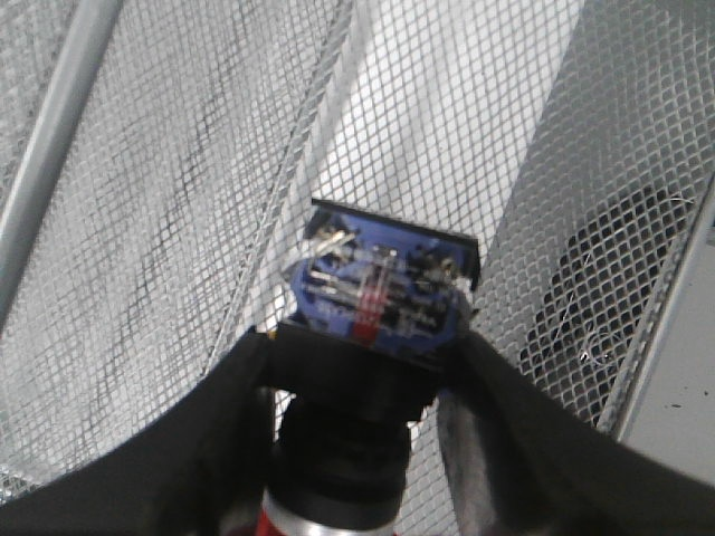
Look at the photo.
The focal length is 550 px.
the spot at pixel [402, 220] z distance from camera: 11.1 cm
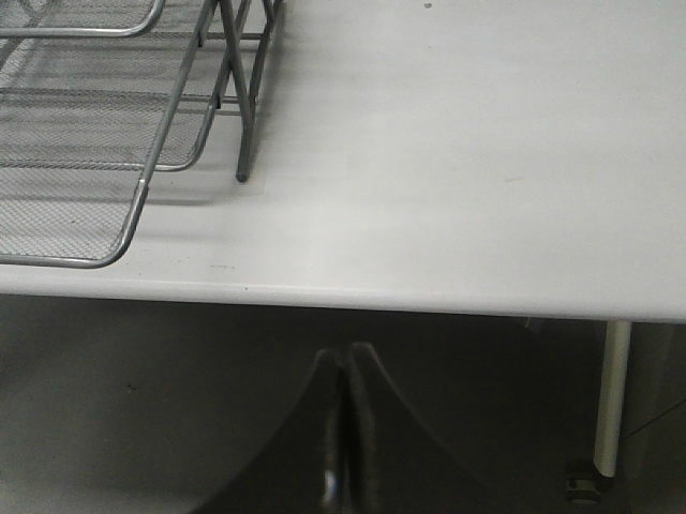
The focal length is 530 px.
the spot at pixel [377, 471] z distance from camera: 6.9 cm
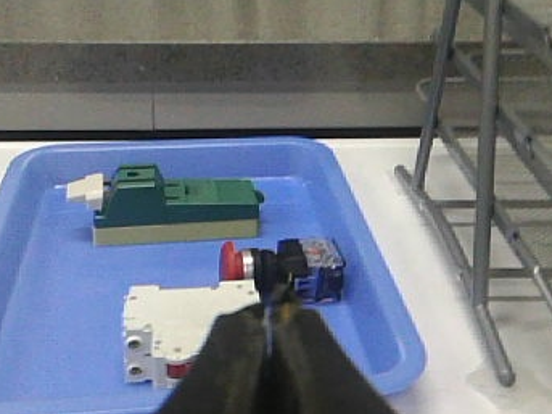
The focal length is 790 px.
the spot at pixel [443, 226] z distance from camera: 56.2 cm
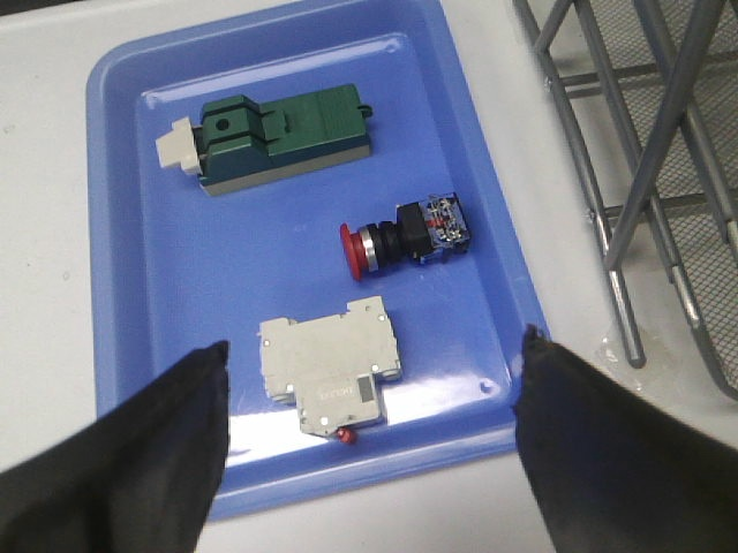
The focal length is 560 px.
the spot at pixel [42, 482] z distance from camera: 6.4 cm
